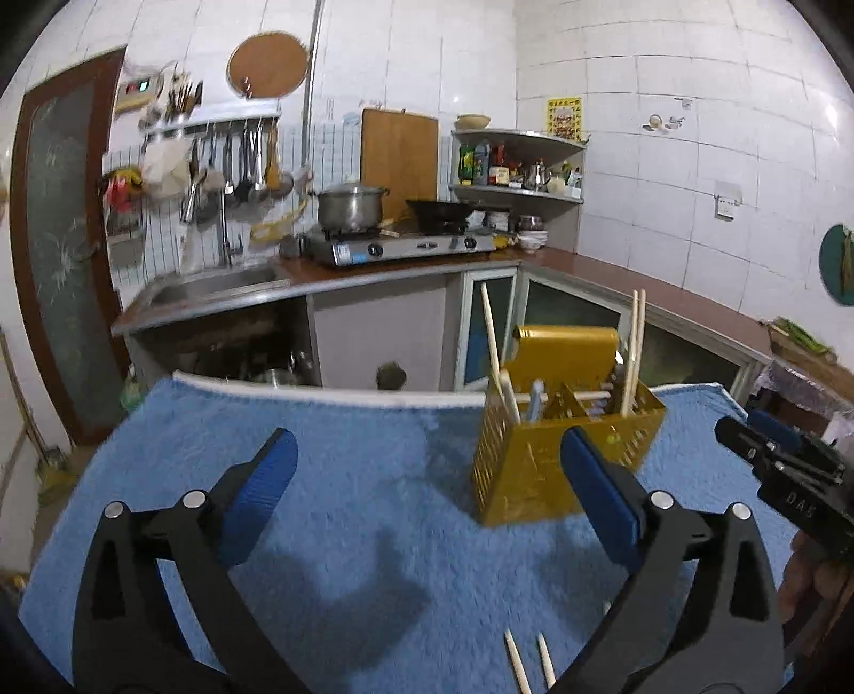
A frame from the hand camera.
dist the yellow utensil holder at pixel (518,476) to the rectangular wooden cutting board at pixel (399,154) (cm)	159
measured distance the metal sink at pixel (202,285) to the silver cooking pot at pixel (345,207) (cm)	56
